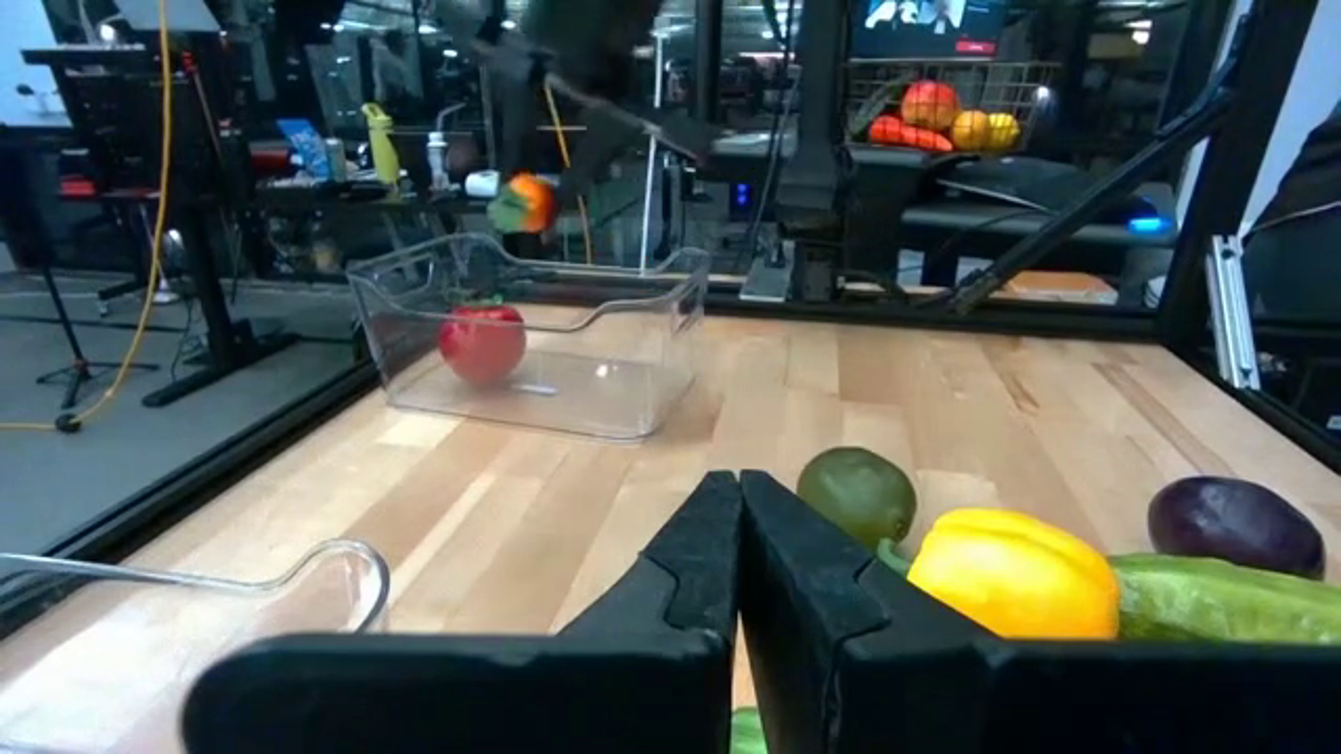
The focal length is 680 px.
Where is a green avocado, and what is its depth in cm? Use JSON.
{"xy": [853, 484], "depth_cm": 36.4}
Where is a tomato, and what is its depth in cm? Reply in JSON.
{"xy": [482, 336], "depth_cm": 48.7}
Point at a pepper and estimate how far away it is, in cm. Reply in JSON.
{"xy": [1002, 566], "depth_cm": 26.0}
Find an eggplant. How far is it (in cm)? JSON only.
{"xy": [1218, 516], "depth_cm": 32.6}
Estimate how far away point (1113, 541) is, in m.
0.387
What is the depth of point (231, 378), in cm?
282.3
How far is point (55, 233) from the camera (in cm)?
317.6
